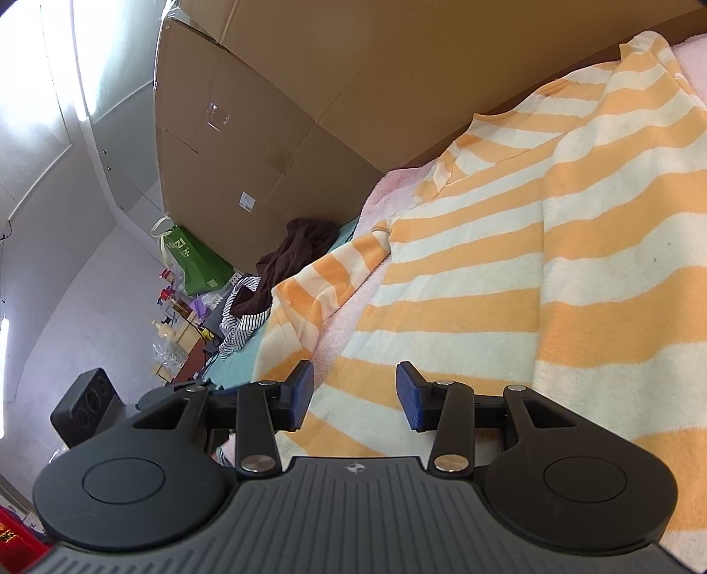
Are the camera and the orange-and-white striped shirt located at (486, 287) separated by more than 8 centimeters?
Answer:
Yep
Camera-to-green bag located at (195, 260) range?
Answer:
Estimated at 121.6 centimeters.
What's the range from the camera to the point at (492, 330)?
Answer:
It's 15.0 centimeters away.
Give me the range from the camera to the point at (84, 230).
Answer:
The depth is 163.3 centimeters.
Range to the dark brown garment located at (301, 251)?
Answer:
The camera is 66.1 centimeters from the dark brown garment located at (301, 251).
How much extra depth does the point at (215, 257) have over the point at (424, 61)?
Answer:
Something like 94.6 centimeters.
